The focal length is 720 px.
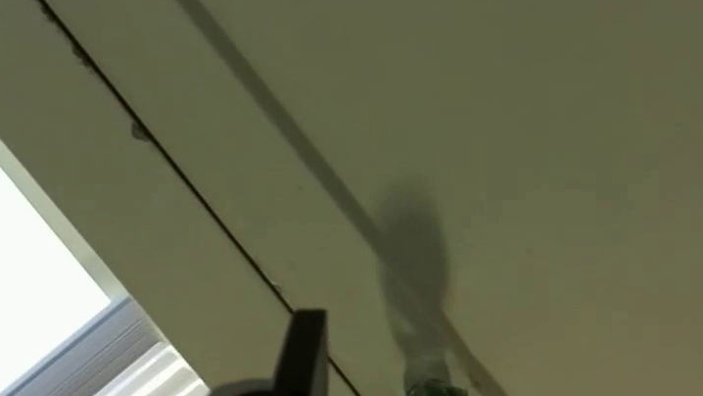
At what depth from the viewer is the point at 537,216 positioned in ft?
0.971

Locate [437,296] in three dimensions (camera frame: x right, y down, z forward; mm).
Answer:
(36, 41, 297)

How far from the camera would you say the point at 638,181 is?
0.294 metres

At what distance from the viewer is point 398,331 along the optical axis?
29.5 centimetres

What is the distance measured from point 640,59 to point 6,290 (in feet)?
1.957

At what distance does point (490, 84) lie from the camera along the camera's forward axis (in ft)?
0.952

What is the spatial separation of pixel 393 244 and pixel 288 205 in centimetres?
4.6

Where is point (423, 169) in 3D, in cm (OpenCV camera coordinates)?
(3.0, -1.2, 29.4)

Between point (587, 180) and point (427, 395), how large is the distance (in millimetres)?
110

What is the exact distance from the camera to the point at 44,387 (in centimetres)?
60.4

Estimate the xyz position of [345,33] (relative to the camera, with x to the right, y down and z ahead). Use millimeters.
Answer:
(-2, -64, 288)

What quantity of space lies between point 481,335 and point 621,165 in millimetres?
91

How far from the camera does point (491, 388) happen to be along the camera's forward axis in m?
0.297

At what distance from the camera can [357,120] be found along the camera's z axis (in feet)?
0.956

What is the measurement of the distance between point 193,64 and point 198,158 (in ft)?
0.119

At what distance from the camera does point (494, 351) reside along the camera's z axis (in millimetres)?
297

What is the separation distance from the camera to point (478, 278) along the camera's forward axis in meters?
0.298

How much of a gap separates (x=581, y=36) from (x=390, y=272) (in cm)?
12.1
